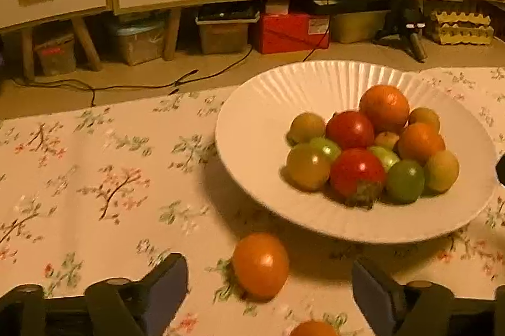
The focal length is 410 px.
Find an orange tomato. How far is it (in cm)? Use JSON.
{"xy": [259, 256], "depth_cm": 22.6}
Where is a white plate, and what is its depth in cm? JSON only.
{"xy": [255, 116], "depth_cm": 32.0}
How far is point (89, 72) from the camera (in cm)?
114.0
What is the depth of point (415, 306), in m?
0.09
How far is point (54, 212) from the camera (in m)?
0.27
